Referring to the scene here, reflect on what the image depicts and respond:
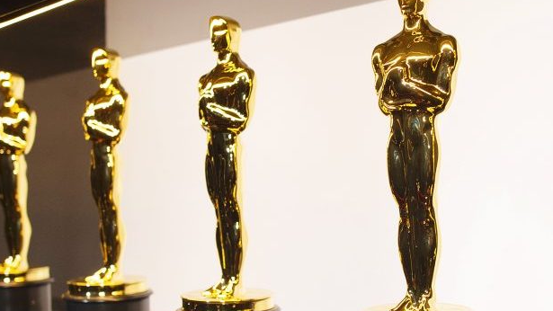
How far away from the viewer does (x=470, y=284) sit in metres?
0.78

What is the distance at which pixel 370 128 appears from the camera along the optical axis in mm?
890

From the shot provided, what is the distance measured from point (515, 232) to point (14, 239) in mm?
651

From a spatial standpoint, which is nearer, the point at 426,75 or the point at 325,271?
the point at 426,75

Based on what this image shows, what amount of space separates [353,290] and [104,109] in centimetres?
38

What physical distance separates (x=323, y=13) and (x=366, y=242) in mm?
308

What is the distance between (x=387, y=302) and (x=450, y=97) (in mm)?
383

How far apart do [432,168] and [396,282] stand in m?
0.33

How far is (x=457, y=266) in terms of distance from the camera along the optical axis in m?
0.79

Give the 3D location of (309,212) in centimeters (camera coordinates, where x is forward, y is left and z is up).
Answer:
(96, -5, -8)

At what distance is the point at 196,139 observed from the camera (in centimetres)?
113

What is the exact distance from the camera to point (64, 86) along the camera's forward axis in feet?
3.87

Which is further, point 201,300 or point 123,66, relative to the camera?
point 123,66

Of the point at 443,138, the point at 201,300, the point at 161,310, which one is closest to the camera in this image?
the point at 201,300

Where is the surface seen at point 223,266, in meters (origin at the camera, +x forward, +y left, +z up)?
(0.72, 0.05, -0.11)

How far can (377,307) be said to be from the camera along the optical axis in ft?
1.90

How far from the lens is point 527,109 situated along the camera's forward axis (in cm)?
74

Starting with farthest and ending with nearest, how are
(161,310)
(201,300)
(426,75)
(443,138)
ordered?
(161,310)
(443,138)
(201,300)
(426,75)

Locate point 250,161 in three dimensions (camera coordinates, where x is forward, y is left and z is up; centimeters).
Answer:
(104, 4, -1)

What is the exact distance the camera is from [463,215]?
31.1 inches

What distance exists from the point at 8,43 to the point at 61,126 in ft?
0.47

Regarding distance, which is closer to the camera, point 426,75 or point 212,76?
point 426,75

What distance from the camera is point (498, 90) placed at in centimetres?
77
